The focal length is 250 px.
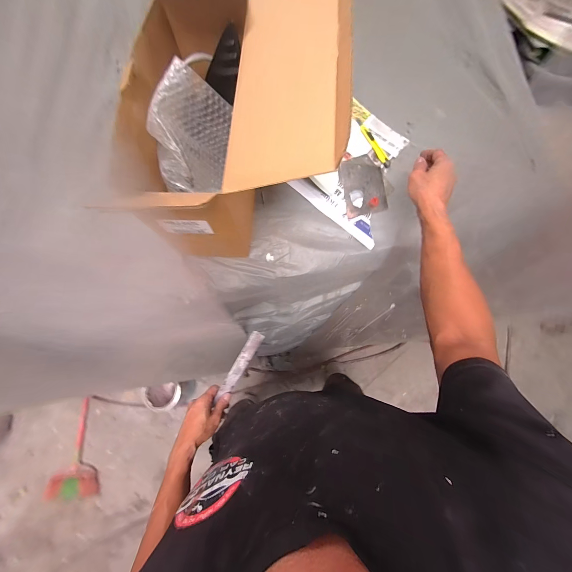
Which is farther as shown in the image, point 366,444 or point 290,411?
point 290,411

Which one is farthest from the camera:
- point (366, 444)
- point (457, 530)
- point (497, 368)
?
point (497, 368)

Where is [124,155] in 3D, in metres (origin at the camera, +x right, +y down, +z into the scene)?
(-0.248, -0.201, 0.384)

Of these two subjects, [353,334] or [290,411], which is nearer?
[290,411]

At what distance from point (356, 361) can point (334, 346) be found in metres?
0.28

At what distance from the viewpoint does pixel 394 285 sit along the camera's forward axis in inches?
29.30

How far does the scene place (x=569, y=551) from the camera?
0.442 ft

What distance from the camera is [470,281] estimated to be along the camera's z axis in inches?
14.01

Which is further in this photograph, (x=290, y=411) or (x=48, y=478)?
(x=48, y=478)

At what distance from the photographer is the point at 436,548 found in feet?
0.50

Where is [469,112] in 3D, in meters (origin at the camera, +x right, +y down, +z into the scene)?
(0.458, -0.435, 0.626)

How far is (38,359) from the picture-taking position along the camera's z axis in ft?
3.93

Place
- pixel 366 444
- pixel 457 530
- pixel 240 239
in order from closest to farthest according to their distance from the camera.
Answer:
pixel 457 530 < pixel 366 444 < pixel 240 239

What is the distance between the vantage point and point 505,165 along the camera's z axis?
0.61 m

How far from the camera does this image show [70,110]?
0.55m

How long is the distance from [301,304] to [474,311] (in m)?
0.41

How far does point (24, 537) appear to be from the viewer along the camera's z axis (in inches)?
49.51

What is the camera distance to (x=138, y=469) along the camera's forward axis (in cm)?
131.4

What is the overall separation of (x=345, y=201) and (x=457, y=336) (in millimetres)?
361

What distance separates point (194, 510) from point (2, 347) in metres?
1.39

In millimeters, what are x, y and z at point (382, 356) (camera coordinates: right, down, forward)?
(533, 386, 1376)

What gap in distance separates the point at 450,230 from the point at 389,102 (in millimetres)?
459

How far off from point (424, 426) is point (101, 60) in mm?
893
